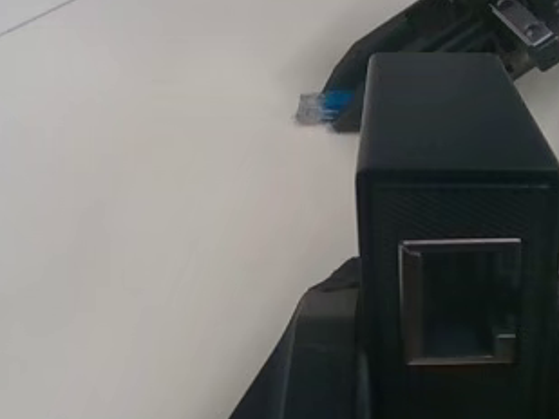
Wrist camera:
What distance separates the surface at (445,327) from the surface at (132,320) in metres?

roughly 0.159 meters

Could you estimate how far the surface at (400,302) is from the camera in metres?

roughly 0.069 meters

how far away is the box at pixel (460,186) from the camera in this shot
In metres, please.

roughly 0.065 meters

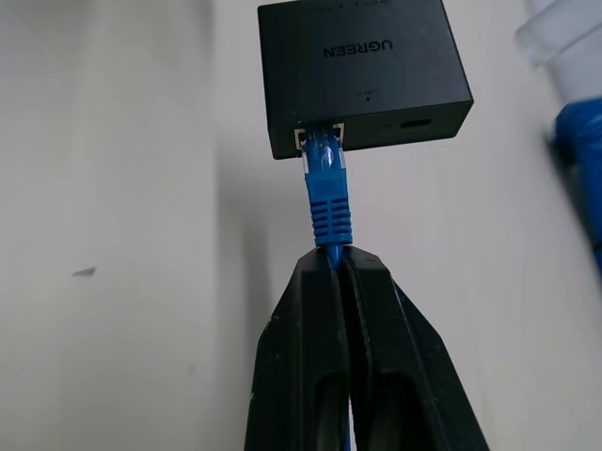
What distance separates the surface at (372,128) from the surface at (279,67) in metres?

roughly 0.032 meters

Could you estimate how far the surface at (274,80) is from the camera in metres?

roughly 0.105 meters

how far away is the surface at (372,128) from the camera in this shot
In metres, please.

roughly 0.107 meters

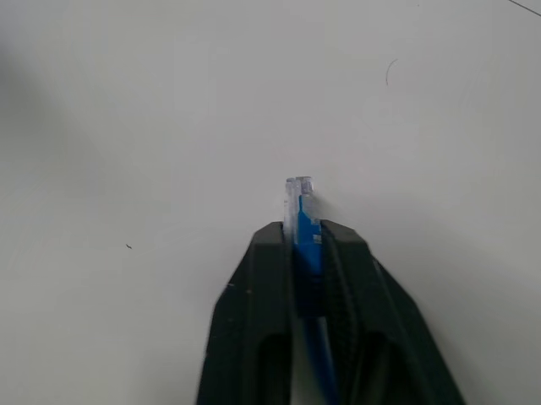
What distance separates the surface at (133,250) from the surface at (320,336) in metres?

roughly 0.064 meters

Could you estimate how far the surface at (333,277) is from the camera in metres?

roughly 0.074 meters

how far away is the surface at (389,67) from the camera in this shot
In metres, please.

roughly 0.137 meters

